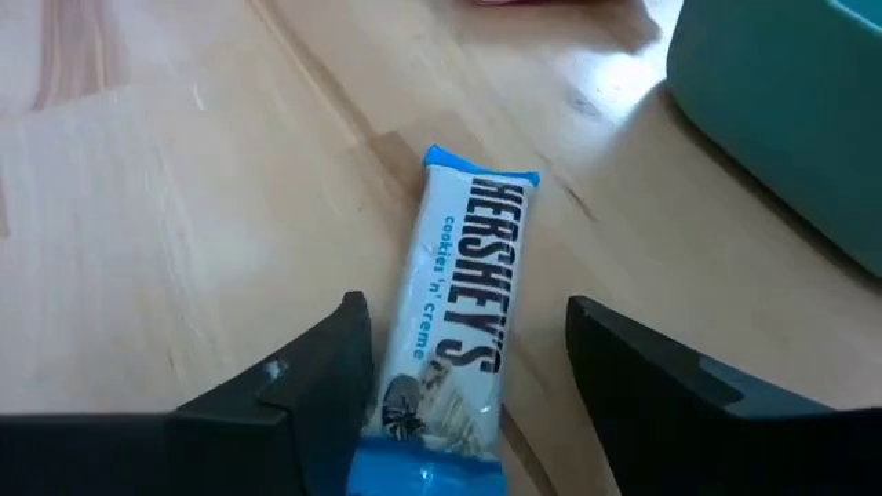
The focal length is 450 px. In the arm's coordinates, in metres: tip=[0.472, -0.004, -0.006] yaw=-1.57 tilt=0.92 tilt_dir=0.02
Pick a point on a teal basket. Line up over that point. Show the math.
Teal basket: at (786, 109)
Going straight down, the gripper lands at: (482, 320)
Offset right in the picture ≈ 0.078 m
Offset up in the picture ≈ 0.047 m
Picture right, in the arm's axes = (cos(yaw), sin(yaw)) = (cos(-1.57), sin(-1.57)) = (0.001, -1.000)
Picture up, in the arm's axes = (-sin(yaw), cos(yaw)) = (1.000, 0.001)
Move = offset right · picture right + offset up · picture up = 0.078 · (0.001, -1.000) + 0.047 · (1.000, 0.001) = (0.047, -0.078) m
Target = tip + move = (0.472, -0.004) + (0.047, -0.078) = (0.519, -0.082) m
Length of the move = √(0.047² + (-0.078)²) = 0.091 m
Lined up before the move (within 0.02 m)? 0.091 ≥ 0.02, so no
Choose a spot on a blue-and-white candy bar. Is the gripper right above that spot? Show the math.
Blue-and-white candy bar: at (462, 310)
Going straight down, the gripper lands at: (482, 320)
Offset right in the picture ≈ -0.005 m
Offset up in the picture ≈ -0.001 m
Picture right, in the arm's axes = (cos(yaw), sin(yaw)) = (cos(-1.57), sin(-1.57)) = (0.001, -1.000)
Picture up, in the arm's axes = (-sin(yaw), cos(yaw)) = (1.000, 0.001)
Move = offset right · picture right + offset up · picture up = -0.005 · (0.001, -1.000) + (-0.001) · (1.000, 0.001) = (-0.001, 0.005) m
Target = tip + move = (0.472, -0.004) + (-0.001, 0.005) = (0.471, 0.001) m
Length of the move = √((-0.001)² + 0.005²) = 0.005 m
Lined up (within 0.02 m)? 0.005 < 0.02, so yes
